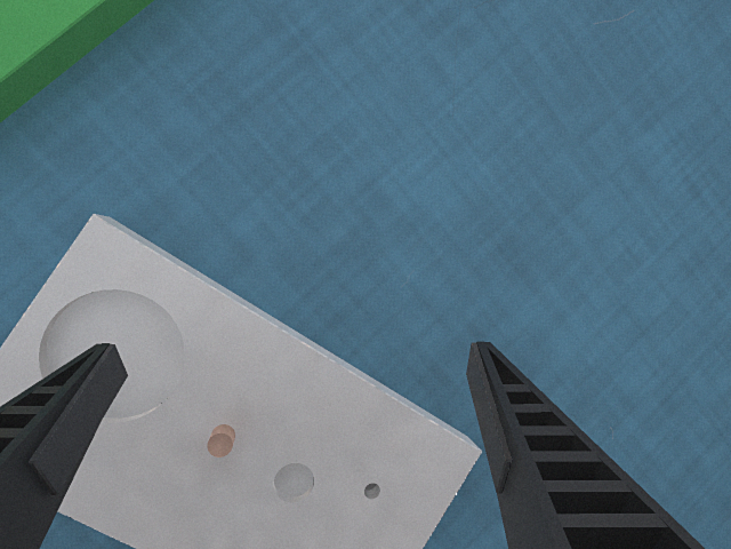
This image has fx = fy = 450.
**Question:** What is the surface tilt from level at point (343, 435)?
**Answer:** 0 deg

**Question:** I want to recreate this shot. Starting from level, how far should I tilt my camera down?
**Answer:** 79 deg

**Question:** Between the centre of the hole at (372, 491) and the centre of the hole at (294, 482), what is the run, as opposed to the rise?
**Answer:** 3 cm

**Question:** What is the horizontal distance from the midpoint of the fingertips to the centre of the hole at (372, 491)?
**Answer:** 6 cm

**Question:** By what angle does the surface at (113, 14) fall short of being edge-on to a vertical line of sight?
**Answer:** 0 deg

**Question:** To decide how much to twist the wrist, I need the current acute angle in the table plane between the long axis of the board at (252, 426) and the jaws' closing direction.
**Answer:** 34 deg

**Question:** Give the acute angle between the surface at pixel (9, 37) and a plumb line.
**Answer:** 90 deg

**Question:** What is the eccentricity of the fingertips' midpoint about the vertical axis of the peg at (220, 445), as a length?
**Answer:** 4 cm

